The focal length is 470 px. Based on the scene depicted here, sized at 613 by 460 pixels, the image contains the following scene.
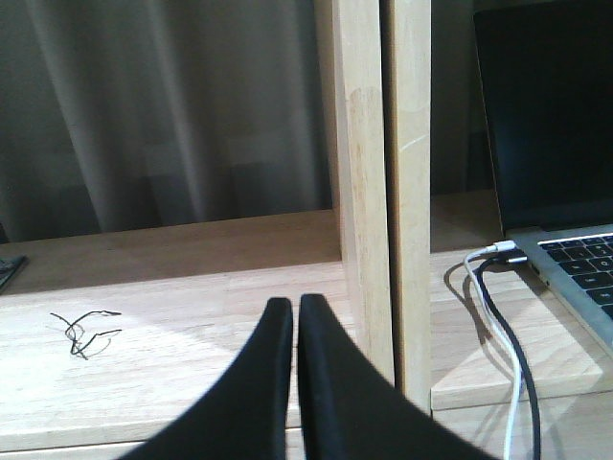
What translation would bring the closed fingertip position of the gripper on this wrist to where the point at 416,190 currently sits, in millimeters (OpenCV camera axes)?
(64, -41, 134)

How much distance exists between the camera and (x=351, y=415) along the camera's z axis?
68 millimetres

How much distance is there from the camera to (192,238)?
1.835ft

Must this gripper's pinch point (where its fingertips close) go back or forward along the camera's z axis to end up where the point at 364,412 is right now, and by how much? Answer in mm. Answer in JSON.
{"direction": "back", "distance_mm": 51}

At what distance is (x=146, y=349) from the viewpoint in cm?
38.2

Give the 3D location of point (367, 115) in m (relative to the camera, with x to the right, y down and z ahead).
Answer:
(0.035, -0.047, 0.235)

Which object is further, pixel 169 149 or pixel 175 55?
pixel 169 149

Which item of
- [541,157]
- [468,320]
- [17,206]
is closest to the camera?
[468,320]

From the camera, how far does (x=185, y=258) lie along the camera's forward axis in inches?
20.24

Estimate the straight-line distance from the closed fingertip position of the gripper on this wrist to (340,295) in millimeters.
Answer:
305

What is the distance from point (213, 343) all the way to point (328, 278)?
0.409ft

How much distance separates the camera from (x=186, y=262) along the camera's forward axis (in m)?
0.51

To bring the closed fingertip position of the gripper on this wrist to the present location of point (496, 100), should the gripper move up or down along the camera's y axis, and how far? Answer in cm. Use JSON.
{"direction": "up", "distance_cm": 13.9}

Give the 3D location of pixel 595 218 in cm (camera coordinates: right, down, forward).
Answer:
(28.8, 0.7, 46.4)

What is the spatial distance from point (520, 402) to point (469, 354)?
0.139ft

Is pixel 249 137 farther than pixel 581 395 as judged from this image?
Yes

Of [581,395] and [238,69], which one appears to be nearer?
[581,395]

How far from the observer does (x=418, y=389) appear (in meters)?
0.31

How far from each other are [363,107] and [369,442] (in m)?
0.19

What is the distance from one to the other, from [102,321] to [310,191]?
32.8cm

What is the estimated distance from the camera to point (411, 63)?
229mm

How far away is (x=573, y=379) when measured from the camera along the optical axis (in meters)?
0.31

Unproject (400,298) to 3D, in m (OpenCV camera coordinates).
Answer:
(0.062, 0.052, 0.284)

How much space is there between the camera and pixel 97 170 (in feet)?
2.07

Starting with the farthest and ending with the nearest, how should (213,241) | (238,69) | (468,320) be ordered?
(238,69) → (213,241) → (468,320)

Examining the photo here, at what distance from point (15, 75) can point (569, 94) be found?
2.082 feet

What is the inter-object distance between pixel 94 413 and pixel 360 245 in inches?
8.68
